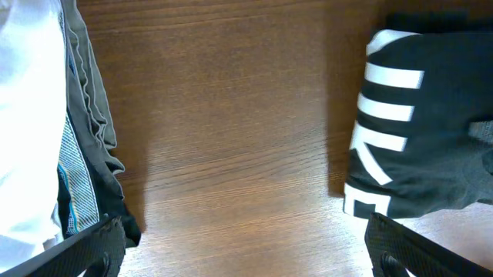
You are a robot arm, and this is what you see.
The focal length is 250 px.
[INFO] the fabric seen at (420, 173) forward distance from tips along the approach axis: 13.6 cm
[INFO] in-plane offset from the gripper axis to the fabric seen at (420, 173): right by 17.1 cm, down by 6.7 cm
